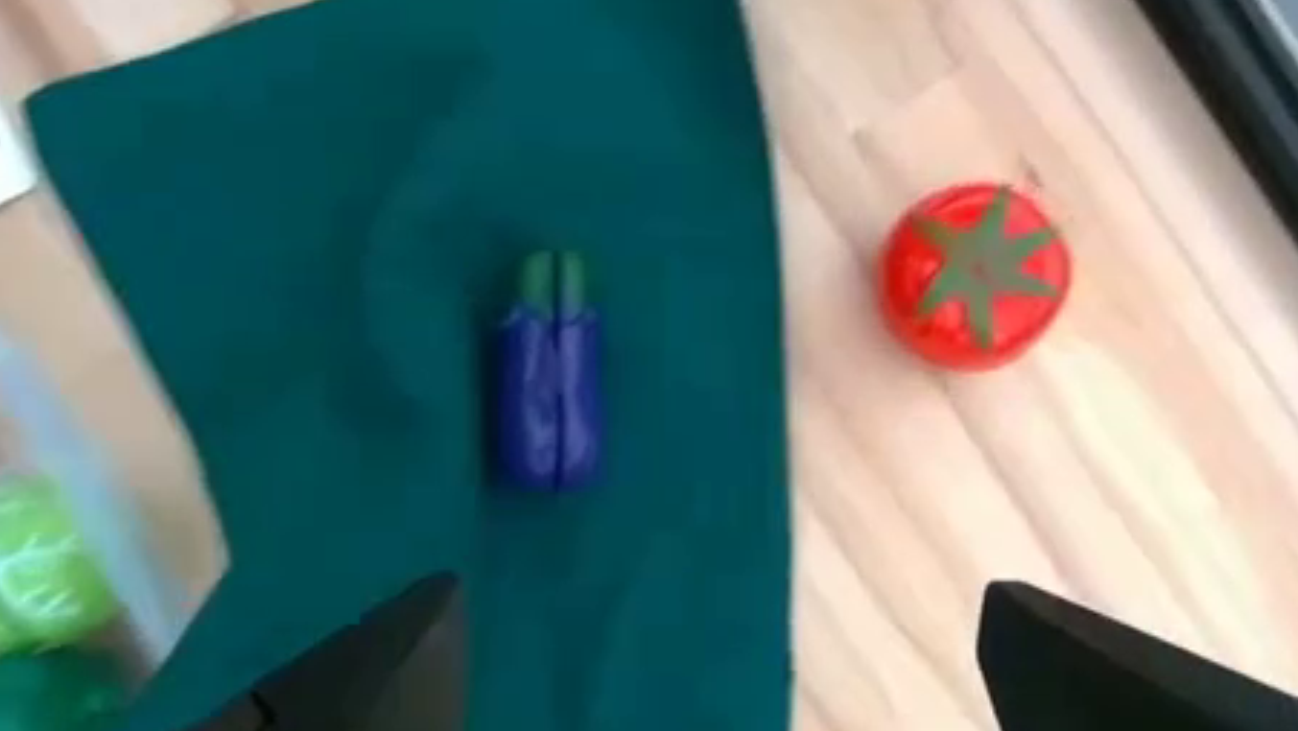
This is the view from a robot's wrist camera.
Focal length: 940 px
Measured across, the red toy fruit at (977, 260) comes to 2.0 inches.
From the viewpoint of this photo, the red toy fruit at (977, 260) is 10.4 inches away.
